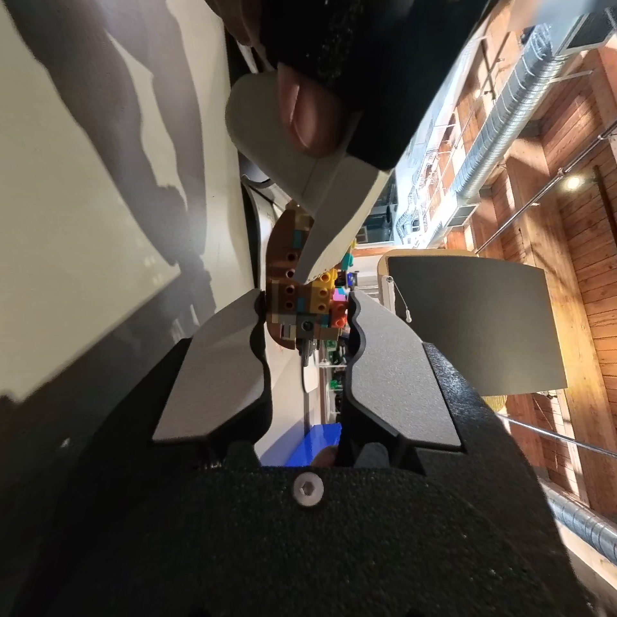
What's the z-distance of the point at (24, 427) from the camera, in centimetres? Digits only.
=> 6.7
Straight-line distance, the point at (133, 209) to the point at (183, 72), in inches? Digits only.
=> 4.0
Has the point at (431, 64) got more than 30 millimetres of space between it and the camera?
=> yes
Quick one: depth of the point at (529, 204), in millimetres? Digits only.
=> 2864
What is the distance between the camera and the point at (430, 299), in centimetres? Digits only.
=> 53.3
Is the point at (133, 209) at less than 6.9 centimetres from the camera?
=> no
